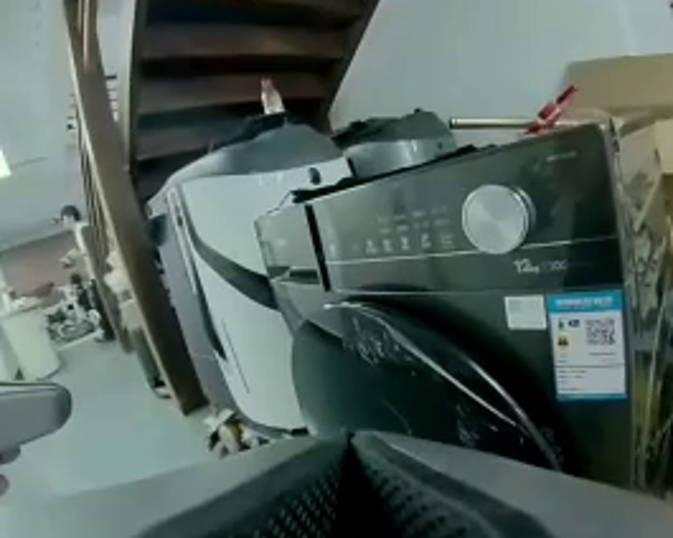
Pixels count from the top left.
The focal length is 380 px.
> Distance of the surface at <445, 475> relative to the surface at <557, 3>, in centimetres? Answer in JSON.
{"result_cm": 205.2}
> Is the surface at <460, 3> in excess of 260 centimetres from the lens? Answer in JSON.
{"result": false}
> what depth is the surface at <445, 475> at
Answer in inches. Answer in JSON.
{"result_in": 3.2}
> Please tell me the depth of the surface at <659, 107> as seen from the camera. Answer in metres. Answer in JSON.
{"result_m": 1.042}
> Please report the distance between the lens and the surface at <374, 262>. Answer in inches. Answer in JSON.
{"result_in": 19.8}
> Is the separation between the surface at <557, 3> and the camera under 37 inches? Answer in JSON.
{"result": false}
